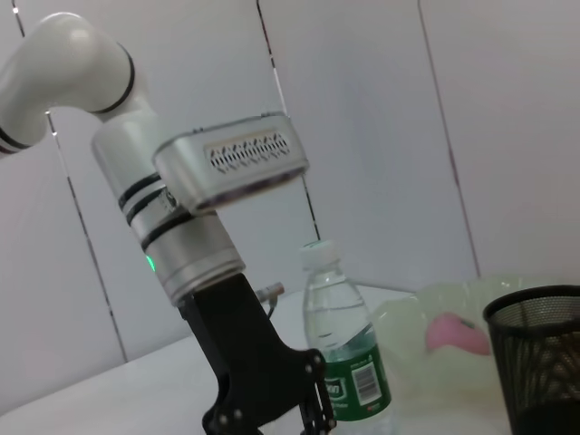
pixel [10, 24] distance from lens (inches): 34
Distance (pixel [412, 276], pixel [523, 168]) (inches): 12
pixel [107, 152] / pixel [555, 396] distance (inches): 14
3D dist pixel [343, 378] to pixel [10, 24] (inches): 30
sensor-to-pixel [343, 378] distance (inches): 18
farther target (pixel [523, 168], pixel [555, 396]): pixel [523, 168]
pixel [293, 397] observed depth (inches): 14
